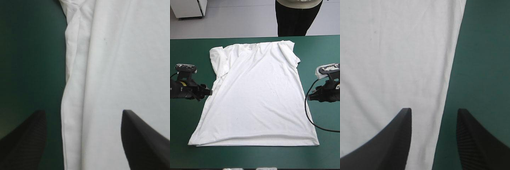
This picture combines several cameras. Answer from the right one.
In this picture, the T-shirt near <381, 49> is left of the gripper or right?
left
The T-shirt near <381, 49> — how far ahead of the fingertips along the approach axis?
about 203 millimeters
